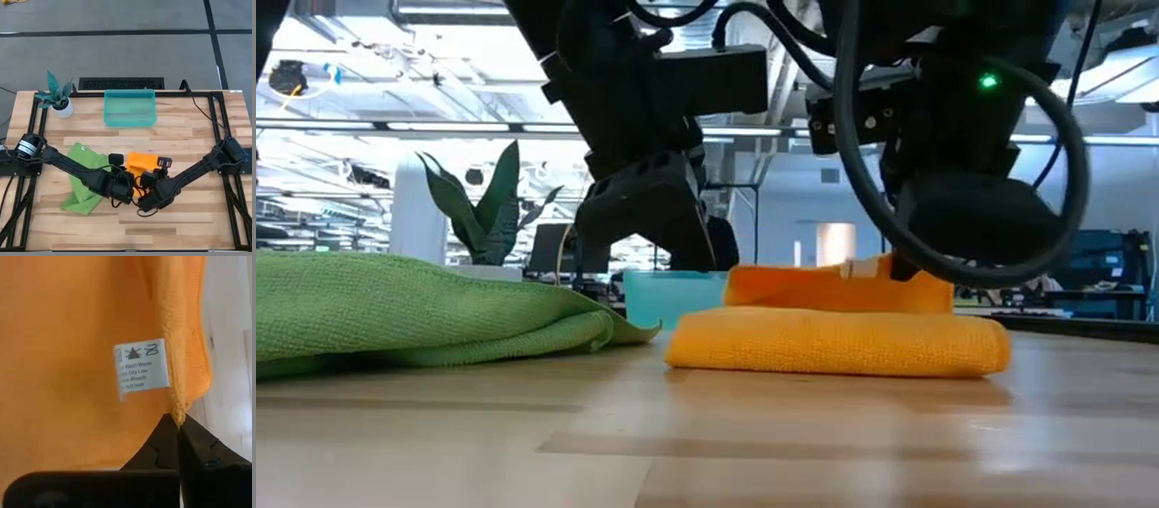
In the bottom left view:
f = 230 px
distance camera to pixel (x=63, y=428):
131 millimetres
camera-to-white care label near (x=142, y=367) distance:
105 millimetres
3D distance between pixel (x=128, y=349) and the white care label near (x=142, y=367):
10 millimetres
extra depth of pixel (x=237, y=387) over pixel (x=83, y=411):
92 millimetres
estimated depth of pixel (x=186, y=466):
78 millimetres
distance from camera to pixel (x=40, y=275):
119 millimetres
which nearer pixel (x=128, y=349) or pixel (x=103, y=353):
Pixel (x=128, y=349)
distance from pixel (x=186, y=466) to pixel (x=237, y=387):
179 millimetres
